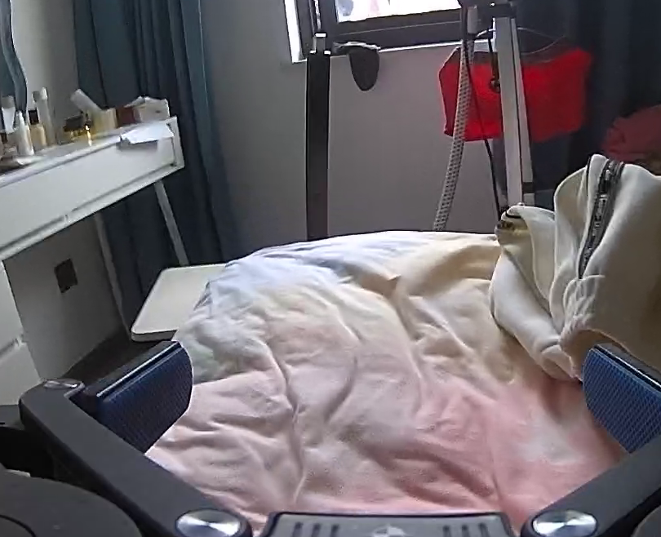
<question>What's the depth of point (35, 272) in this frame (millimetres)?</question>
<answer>Maybe 1731 mm.</answer>
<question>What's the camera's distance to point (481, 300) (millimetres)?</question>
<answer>Somewhere near 610 mm.</answer>
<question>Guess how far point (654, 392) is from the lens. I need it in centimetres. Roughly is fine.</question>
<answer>I'd say 10 cm.</answer>
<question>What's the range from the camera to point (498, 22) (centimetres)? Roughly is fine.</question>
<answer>Somewhere near 109 cm.</answer>
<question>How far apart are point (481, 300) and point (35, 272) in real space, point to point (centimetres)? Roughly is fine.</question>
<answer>It comes to 155 cm.</answer>
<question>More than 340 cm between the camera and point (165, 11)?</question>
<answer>no</answer>
